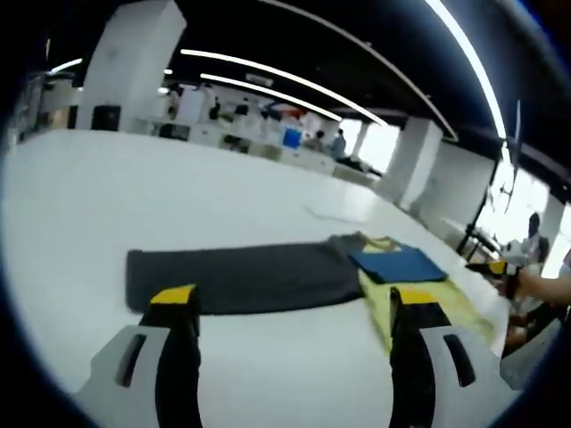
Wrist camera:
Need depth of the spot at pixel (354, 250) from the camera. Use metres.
0.365 m
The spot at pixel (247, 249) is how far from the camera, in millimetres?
271 mm
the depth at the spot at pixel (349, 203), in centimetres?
71.8 cm
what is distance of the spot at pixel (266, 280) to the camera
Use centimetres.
22.4 cm
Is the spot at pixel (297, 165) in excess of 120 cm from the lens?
yes
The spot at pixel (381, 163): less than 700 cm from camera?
yes
